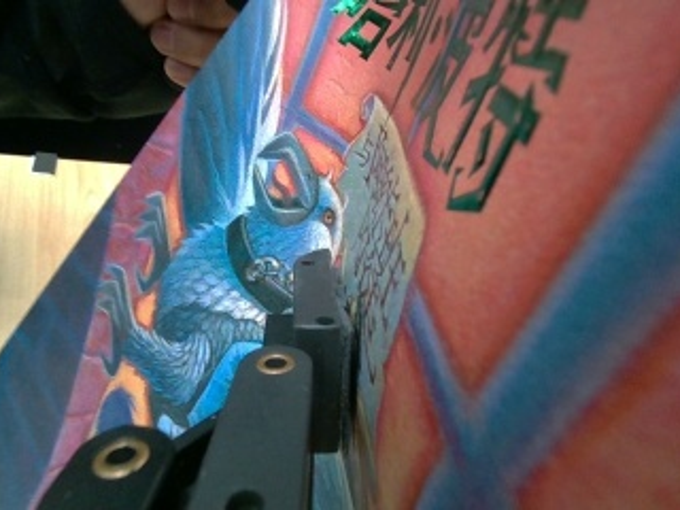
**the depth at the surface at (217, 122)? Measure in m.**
0.138 metres.

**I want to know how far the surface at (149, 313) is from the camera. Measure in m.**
0.128 metres.

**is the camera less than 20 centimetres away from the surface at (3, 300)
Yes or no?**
No.

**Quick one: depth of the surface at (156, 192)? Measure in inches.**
5.8 inches.

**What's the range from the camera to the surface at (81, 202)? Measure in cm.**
42.6 centimetres.

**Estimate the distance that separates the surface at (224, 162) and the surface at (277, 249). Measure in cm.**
3.7 centimetres.

